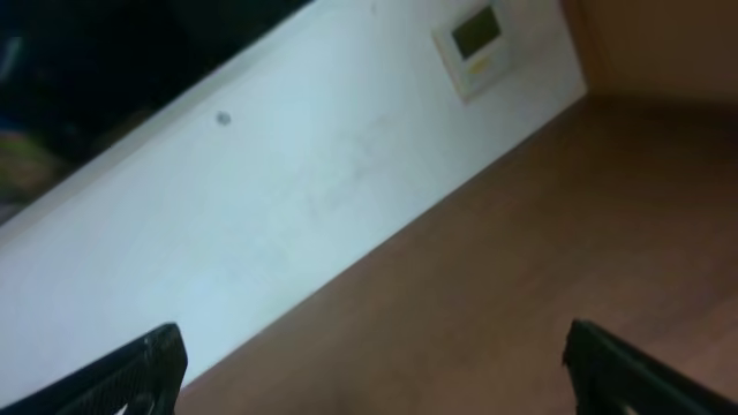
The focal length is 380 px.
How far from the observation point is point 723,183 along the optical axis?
405mm

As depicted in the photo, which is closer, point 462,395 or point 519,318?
point 462,395

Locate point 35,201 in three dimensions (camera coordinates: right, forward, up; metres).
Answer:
(-0.465, 0.521, 0.007)

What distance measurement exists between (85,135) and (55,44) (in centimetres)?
12.1

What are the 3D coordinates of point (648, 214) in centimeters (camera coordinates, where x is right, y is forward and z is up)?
(32.6, 42.6, -1.0)

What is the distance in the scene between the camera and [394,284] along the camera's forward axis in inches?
22.67

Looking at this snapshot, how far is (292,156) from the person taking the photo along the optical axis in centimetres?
59.4

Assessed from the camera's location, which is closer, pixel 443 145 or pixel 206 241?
pixel 206 241

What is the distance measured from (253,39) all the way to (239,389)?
53.7 centimetres

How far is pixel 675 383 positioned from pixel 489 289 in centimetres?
42.7

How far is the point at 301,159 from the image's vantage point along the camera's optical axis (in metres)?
0.60

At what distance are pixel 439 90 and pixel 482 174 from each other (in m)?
0.17

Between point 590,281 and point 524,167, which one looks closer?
point 590,281

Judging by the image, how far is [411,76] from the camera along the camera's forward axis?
0.60 meters

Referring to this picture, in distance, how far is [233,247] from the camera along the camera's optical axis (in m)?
0.62

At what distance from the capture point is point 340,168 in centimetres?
62.3

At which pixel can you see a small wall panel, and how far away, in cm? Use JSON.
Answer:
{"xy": [475, 43], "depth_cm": 60.4}

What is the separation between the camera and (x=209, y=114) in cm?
54.2
